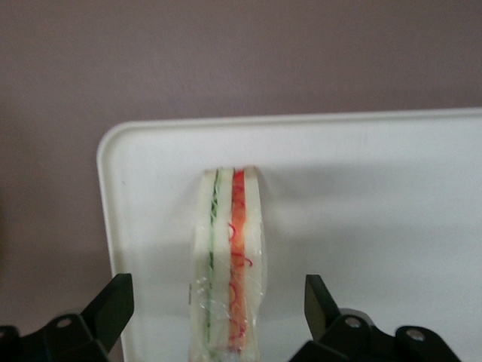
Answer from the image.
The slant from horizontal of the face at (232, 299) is 14 deg.
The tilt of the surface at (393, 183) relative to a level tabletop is 0 deg.
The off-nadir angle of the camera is 10 deg.
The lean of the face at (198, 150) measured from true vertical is 90 deg.
